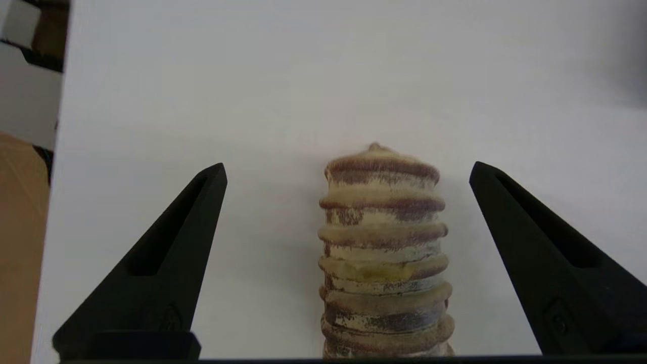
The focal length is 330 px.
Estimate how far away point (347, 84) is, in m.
0.194
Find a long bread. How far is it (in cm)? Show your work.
Position in the image: (381, 253)
Edges: (322, 252), (440, 248)
Apparent size = sqrt((440 - 322)**2 + (252 - 248)**2) = 118 px
Physical size ~ 5.8 cm
Depth = focal length * physical size / apparent size = 330 * 5.8 / 118 = 16.2 cm
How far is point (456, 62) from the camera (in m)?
0.183
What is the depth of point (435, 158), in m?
0.187
